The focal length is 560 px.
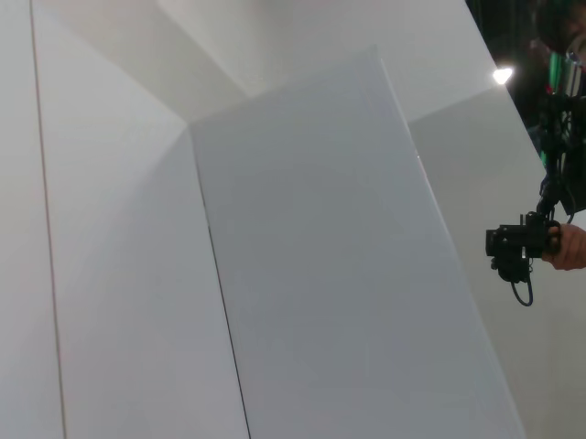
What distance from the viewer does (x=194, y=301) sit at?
88.7cm

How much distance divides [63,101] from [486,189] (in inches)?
62.69

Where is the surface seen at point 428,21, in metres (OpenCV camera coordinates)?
(0.557, -0.798, 2.229)

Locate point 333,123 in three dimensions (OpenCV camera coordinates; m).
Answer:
(0.084, -0.178, 1.008)

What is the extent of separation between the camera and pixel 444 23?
7.228ft

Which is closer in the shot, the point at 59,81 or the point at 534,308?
the point at 59,81

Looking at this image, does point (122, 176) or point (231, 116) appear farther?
point (231, 116)

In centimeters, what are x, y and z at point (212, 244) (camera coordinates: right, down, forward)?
(-13.6, 4.1, 101.7)

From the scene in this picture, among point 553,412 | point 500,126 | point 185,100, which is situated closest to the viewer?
point 185,100

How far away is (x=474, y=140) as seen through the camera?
204.4cm

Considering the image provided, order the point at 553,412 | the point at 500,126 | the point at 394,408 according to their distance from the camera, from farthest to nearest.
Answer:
the point at 500,126
the point at 553,412
the point at 394,408

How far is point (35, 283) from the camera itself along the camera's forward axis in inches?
23.01

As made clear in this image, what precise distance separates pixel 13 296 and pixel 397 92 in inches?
73.97

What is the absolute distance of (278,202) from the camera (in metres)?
1.00

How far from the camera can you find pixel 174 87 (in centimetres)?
123.0

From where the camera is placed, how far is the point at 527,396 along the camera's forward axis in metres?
1.79

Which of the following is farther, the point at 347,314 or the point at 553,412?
the point at 553,412

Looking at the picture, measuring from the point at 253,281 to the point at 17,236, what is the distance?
45.3 cm

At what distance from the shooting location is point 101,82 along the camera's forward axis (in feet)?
2.83

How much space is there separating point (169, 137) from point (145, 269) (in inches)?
12.47

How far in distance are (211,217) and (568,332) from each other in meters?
1.34

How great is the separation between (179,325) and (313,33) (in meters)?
1.87

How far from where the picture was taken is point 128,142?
87.4 cm
